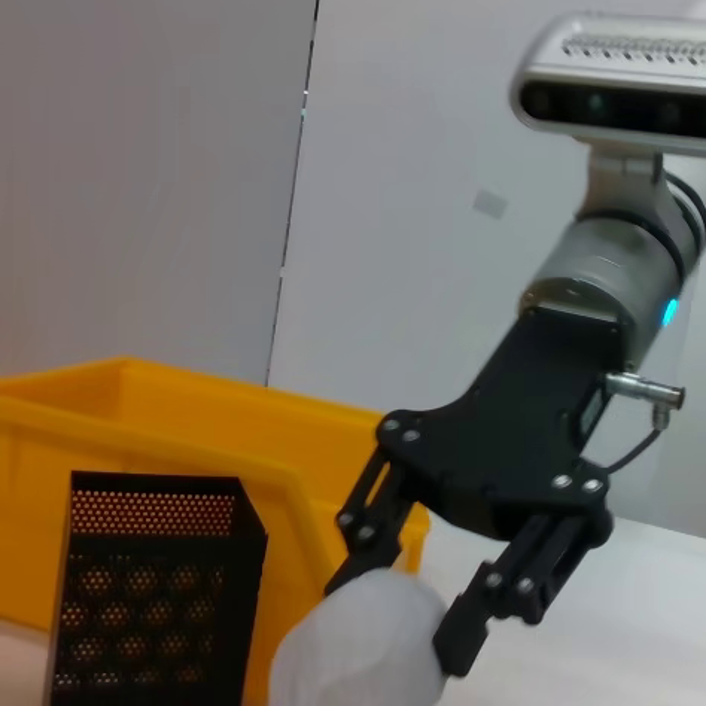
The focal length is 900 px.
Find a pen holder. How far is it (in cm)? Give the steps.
Pixel: (149, 586)
Opposite edges: (59, 583), (258, 602)
Size in pixels = √((258 - 59)² + (602 - 583)²) = 200 px
Physical size ≈ 7.3 cm
Depth = focal length × physical size / size in pixels = 900 × 7.3 / 200 = 32.9 cm
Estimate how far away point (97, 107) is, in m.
0.610
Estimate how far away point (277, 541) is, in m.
0.418
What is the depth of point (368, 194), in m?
0.890
